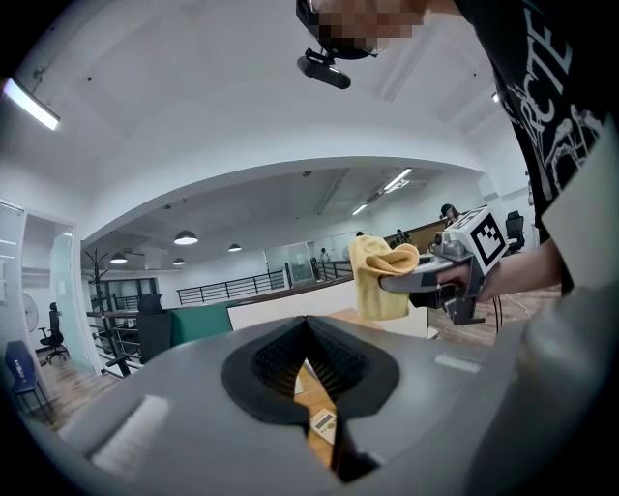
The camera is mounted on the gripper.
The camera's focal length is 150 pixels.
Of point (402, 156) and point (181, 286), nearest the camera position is point (402, 156).
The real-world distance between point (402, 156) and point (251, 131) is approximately 176 centimeters.
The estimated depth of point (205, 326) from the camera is 101 centimeters.
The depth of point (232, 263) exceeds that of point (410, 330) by 514 centimeters.
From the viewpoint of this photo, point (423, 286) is 16 centimeters away.
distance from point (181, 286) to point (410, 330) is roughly 878 centimeters
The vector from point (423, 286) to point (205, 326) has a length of 149 centimeters.
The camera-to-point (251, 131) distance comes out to 121 centimeters.
